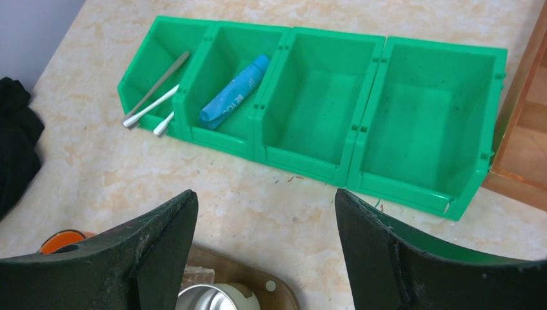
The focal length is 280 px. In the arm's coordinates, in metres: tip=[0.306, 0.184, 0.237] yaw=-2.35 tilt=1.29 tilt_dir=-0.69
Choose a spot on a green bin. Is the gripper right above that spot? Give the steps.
Green bin: pixel (322, 165)
Going straight down, the gripper lands at: (318, 242)
Offset right in the picture ≈ 0.016 m
Offset up in the picture ≈ 0.082 m
Picture right, in the arm's axes = (cos(yaw), sin(yaw)) = (cos(-2.35), sin(-2.35)) = (-0.703, -0.711)
Picture up, in the arm's axes = (-sin(yaw), cos(yaw)) = (0.711, -0.703)
Move = offset right · picture right + offset up · picture up = 0.016 · (-0.703, -0.711) + 0.082 · (0.711, -0.703) = (0.047, -0.069) m
Target = tip + move = (0.306, 0.184) + (0.047, -0.069) = (0.353, 0.115) m
Distance to move = √(0.047² + (-0.069)²) = 0.083 m
Lined up (within 0.02 m)? 0.083 ≥ 0.02, so no
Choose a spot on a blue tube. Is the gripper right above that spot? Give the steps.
Blue tube: pixel (235, 90)
Going straight down, the gripper lands at: (318, 242)
Offset right in the picture ≈ -0.107 m
Offset up in the picture ≈ 0.219 m
Picture right, in the arm's axes = (cos(yaw), sin(yaw)) = (cos(-2.35), sin(-2.35)) = (-0.703, -0.711)
Picture up, in the arm's axes = (-sin(yaw), cos(yaw)) = (0.711, -0.703)
Move = offset right · picture right + offset up · picture up = -0.107 · (-0.703, -0.711) + 0.219 · (0.711, -0.703) = (0.231, -0.078) m
Target = tip + move = (0.306, 0.184) + (0.231, -0.078) = (0.537, 0.106) m
Distance to move = √(0.231² + (-0.078)²) = 0.244 m
Lined up (within 0.02 m)? 0.244 ≥ 0.02, so no
